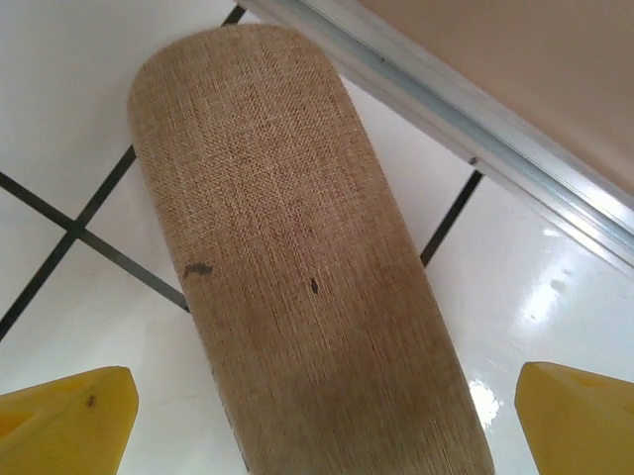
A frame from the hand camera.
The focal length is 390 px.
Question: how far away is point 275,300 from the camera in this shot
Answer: 96 mm

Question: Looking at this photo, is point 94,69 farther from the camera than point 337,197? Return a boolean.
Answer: true

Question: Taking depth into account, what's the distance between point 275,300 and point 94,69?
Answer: 102 mm

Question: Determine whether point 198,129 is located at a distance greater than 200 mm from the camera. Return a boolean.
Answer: false

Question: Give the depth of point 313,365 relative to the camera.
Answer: 95 mm

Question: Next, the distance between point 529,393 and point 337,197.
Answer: 64 mm

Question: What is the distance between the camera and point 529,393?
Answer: 88 mm

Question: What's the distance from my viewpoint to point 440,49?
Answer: 135 mm

